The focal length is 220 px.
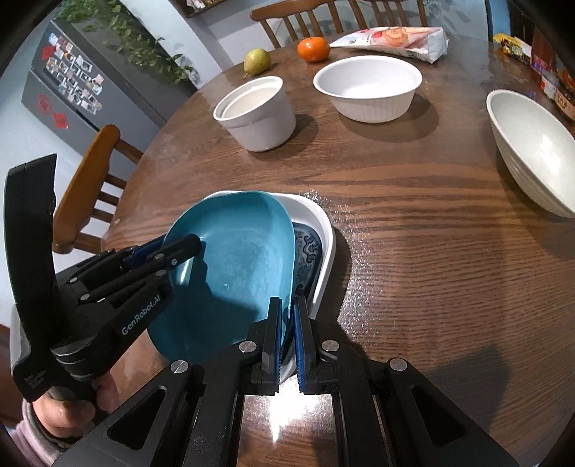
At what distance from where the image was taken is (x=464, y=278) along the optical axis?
0.12 m

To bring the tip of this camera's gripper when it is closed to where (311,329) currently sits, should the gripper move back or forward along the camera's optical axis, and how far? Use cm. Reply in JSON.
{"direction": "back", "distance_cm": 4.0}

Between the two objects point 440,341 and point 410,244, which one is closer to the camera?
point 440,341

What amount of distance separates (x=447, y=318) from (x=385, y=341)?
0.152 ft

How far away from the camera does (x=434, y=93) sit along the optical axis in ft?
0.60

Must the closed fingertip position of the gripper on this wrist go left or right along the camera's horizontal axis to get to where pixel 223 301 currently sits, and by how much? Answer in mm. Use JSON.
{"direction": "left", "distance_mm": 47}

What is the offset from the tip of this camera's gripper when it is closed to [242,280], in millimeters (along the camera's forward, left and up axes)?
(26, 32, 11)

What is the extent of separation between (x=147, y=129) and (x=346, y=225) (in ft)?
4.25

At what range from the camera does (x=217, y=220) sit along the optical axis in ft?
0.58

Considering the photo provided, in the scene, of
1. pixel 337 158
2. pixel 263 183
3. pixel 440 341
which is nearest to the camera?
pixel 440 341

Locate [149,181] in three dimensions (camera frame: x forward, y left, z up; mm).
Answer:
(345, 253, 120)

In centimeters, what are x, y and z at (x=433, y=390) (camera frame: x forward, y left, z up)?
(4.9, -4.8, -4.8)

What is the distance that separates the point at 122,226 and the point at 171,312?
0.29 meters

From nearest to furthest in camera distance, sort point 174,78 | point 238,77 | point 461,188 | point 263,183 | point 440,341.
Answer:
point 440,341, point 461,188, point 263,183, point 238,77, point 174,78

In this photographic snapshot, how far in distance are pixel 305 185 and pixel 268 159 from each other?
64mm

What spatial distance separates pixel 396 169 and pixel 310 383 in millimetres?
176

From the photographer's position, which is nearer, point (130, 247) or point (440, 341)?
point (440, 341)

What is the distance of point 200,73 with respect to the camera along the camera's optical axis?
3.283ft

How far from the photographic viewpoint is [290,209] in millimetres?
167

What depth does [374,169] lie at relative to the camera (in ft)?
0.58

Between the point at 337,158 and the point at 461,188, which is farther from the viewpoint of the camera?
the point at 337,158

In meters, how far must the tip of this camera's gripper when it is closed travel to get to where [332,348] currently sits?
0.06

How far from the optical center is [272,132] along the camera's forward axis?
209 mm

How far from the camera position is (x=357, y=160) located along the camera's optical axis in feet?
0.61

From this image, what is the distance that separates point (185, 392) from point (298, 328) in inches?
2.14

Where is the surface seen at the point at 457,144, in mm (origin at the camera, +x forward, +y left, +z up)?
(151, -168, 99)

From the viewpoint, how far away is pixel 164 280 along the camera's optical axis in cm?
11.2
